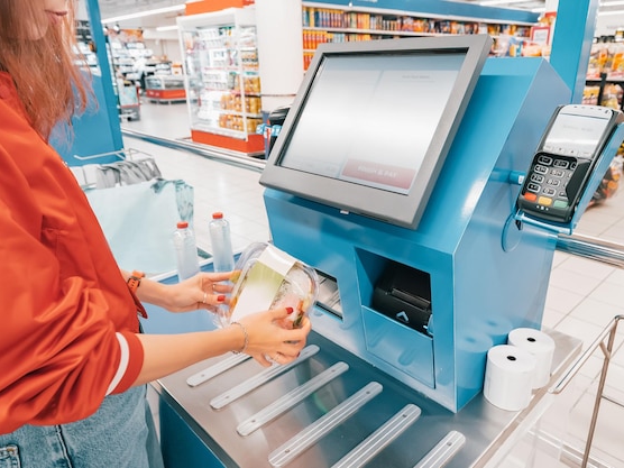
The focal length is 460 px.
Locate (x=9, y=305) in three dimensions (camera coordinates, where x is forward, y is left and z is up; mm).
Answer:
(547, 358, -85)

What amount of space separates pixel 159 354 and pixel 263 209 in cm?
511

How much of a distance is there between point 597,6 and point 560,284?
3.20m

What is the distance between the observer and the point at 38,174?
66cm

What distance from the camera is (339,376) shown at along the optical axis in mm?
1122

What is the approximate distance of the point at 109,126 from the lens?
3.59 meters

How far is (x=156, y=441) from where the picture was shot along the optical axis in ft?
3.74

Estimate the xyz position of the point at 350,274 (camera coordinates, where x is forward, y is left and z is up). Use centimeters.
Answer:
(106, -9, -9)

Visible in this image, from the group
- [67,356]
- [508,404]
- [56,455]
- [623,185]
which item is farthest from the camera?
[623,185]

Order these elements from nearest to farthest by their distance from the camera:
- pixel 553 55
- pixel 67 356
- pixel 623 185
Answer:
pixel 67 356, pixel 553 55, pixel 623 185

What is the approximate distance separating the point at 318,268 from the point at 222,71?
356 inches

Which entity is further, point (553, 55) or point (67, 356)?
point (553, 55)

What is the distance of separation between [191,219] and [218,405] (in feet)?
5.36

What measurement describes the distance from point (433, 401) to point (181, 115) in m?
16.5

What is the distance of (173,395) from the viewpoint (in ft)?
3.50

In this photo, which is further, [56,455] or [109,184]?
[109,184]

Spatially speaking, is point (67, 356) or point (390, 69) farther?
point (390, 69)

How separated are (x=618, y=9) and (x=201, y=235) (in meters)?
22.4

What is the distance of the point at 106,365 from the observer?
64 cm

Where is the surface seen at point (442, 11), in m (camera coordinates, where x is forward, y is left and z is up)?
(10.17, -2.88, 4.90)

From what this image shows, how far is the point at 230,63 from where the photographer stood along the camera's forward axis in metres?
8.98

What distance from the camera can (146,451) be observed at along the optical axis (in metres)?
1.04

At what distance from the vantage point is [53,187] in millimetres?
677
